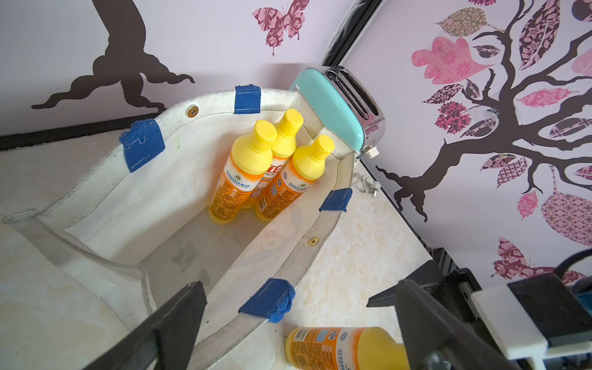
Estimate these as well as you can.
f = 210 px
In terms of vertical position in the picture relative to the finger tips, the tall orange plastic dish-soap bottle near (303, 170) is further up.
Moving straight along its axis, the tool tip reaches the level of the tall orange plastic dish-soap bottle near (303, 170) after 21.4 cm.
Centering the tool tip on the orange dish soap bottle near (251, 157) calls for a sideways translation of 5.8 cm to the left.
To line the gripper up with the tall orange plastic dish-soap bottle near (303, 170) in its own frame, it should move 0.8 cm to the right and 4.0 cm down.
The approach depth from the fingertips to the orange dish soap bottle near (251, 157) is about 18.0 cm.
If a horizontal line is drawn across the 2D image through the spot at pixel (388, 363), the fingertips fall above it.
